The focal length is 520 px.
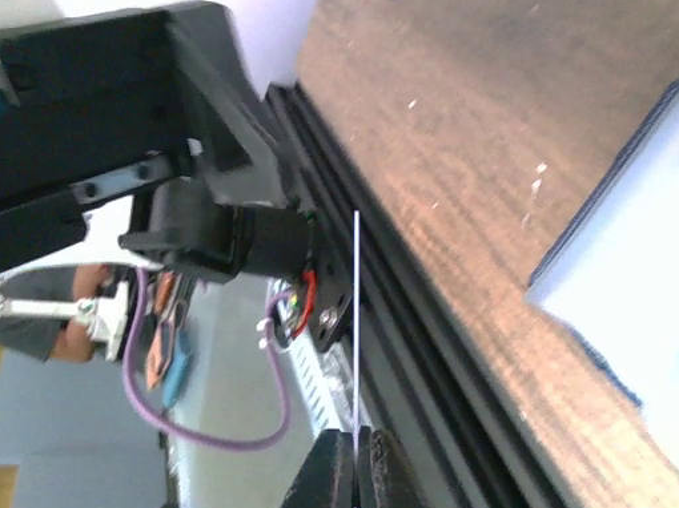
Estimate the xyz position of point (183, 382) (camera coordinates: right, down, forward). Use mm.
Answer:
(-240, 198, 793)

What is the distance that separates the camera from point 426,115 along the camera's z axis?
0.351 m

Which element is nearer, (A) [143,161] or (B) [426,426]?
(A) [143,161]

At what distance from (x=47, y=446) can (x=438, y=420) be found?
11.189 ft

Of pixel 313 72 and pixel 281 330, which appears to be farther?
pixel 313 72

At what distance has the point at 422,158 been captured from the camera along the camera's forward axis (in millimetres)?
346

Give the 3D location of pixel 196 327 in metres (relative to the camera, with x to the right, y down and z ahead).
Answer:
(-0.217, 0.113, 0.788)

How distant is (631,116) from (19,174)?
235mm

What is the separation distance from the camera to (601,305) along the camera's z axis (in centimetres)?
20.1

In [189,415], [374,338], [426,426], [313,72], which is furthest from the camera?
[189,415]

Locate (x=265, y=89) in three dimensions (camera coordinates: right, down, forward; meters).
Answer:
(-0.096, -0.213, 0.683)

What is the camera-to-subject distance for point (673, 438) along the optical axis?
16.9 centimetres

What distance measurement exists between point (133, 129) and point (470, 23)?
23.0cm

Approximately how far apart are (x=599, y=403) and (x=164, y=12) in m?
0.216

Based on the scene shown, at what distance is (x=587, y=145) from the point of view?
234 millimetres

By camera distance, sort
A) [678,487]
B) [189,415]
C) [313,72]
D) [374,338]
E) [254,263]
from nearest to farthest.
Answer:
[678,487] < [374,338] < [254,263] < [313,72] < [189,415]

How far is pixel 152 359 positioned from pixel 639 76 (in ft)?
2.631

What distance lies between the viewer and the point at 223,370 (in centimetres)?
64.1

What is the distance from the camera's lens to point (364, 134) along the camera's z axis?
425 mm

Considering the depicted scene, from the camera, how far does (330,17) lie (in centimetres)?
53.0

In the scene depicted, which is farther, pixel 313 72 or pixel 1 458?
pixel 1 458

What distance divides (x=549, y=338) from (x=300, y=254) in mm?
241

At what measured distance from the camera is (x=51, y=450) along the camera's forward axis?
2997 millimetres
